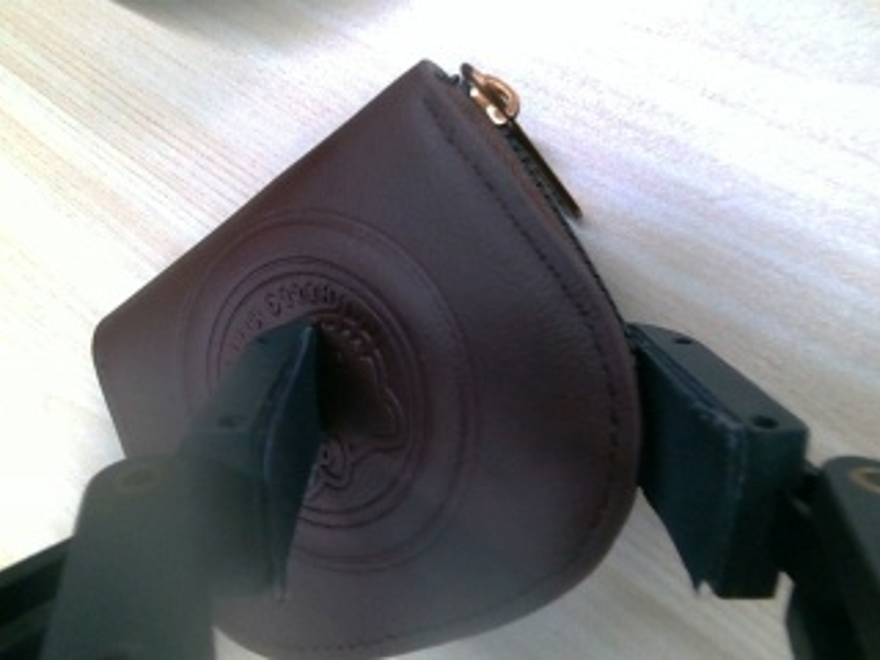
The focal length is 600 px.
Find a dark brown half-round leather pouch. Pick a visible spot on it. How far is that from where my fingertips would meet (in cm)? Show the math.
Where the fingertips would meet: pixel (461, 364), depth ≈ 11.2 cm
Dark brown half-round leather pouch: pixel (405, 243), depth ≈ 9.7 cm
Ahead = object depth - fingertip depth = 9.7 - 11.2 = -1.5 cm
Right of the fingertips ≈ -1.0 cm
Down from the fingertips ≈ -2.0 cm
Total distance = √(ahead² + right² + down²) = √((-1.5)² + (-1.0)² + (-2.0)²) = 2.7 cm
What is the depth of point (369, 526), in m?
0.109
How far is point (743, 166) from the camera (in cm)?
10.6
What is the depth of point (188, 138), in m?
0.146
